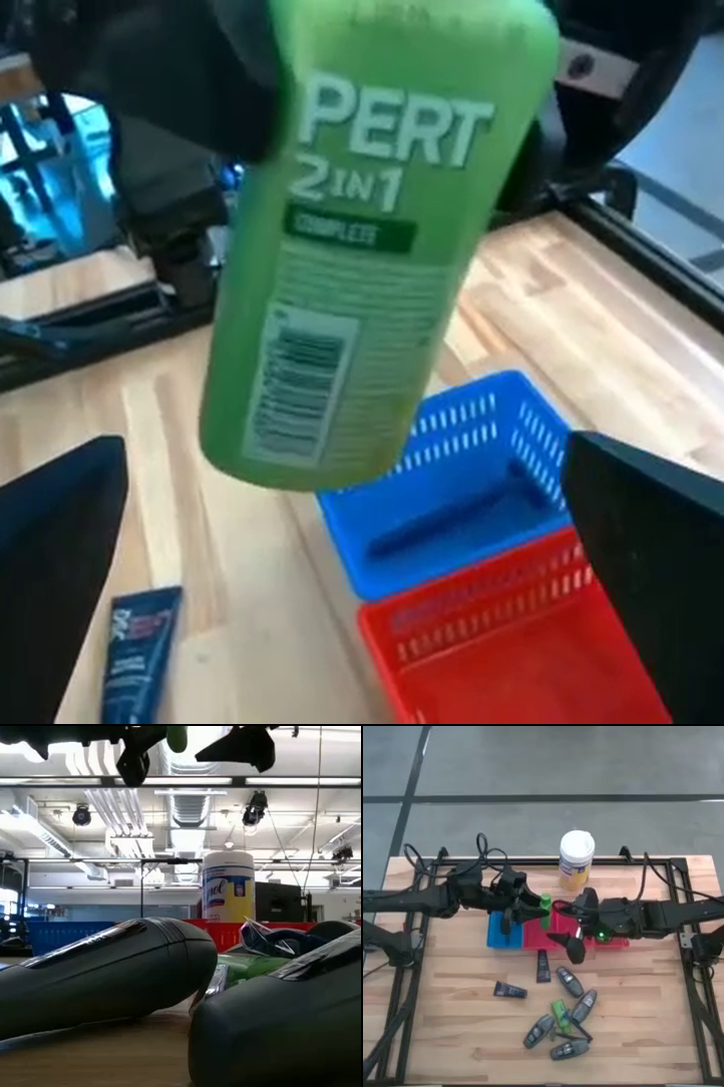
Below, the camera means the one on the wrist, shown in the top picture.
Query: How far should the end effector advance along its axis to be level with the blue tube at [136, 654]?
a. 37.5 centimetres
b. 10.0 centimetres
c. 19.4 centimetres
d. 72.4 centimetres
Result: c
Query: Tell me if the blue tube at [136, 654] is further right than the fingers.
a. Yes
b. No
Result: b
